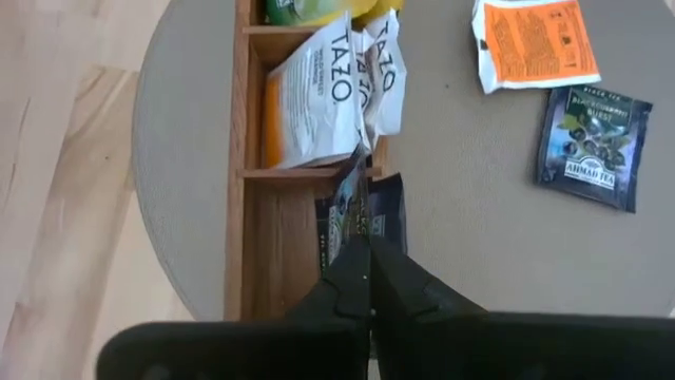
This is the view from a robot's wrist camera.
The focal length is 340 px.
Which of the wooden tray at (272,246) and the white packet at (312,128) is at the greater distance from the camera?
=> wooden tray
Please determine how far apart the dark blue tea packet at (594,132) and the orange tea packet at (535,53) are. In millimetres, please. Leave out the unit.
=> 64
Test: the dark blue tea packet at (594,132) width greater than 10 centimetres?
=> No
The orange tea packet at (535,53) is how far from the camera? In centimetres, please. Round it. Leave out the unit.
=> 22
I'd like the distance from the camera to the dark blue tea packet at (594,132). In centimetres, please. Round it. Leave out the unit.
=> 22
